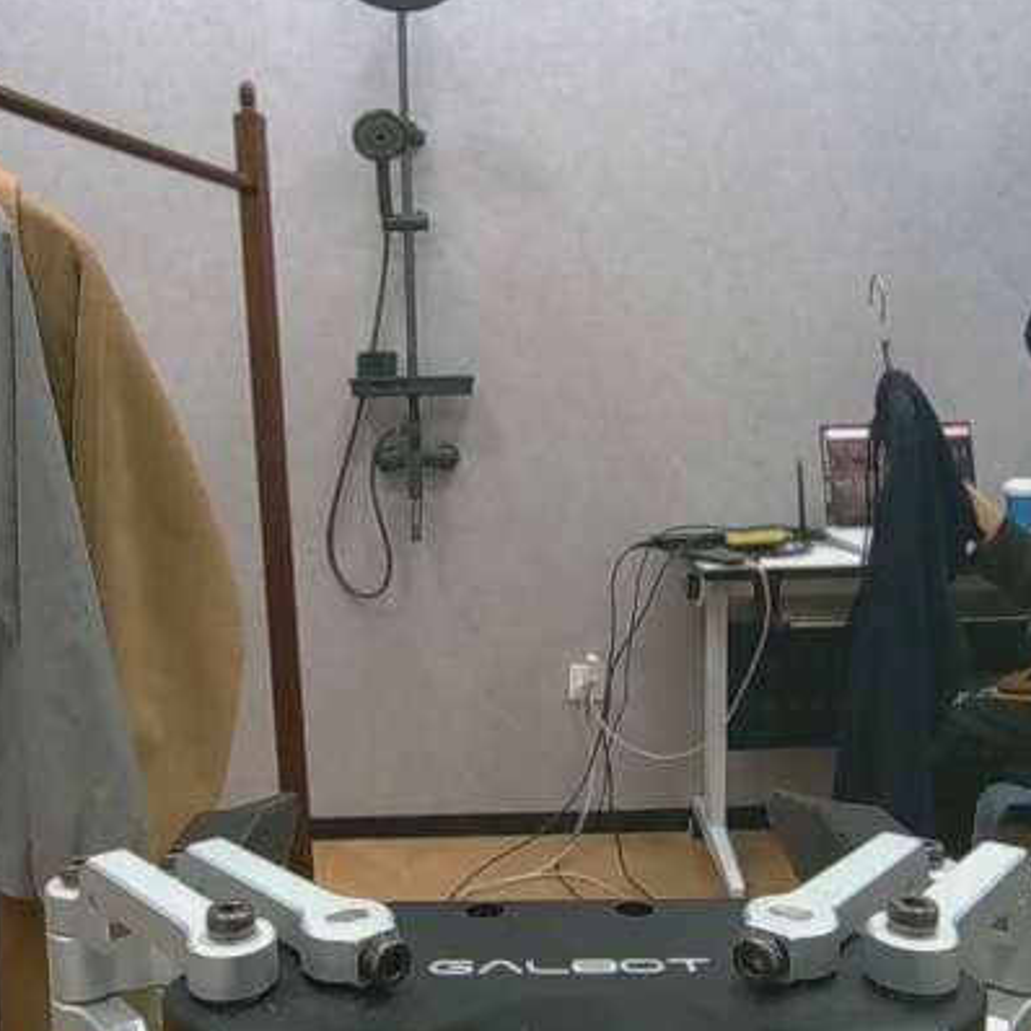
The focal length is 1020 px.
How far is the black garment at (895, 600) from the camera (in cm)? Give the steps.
True size ≈ 9.9 cm
Opposite edges: (858, 597), (950, 606)
Apparent size = √((950 - 858)² + (606 - 597)²) = 92 px
Depth = focal length × true size / apparent size = 1020 × 9.9 / 92 = 109.8 cm
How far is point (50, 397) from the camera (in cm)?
90.0
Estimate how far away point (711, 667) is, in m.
2.24
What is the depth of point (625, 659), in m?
2.47
